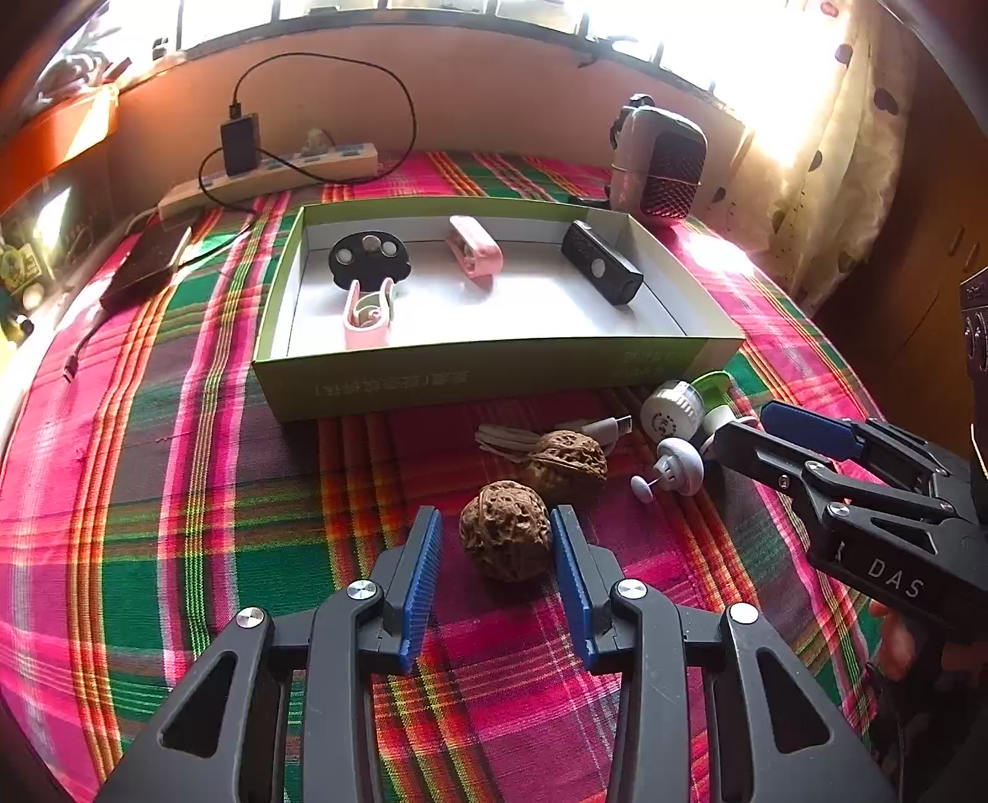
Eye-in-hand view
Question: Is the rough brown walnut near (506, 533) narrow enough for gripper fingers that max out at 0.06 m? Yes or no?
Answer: yes

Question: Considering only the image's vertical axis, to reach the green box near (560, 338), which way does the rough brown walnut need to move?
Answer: up

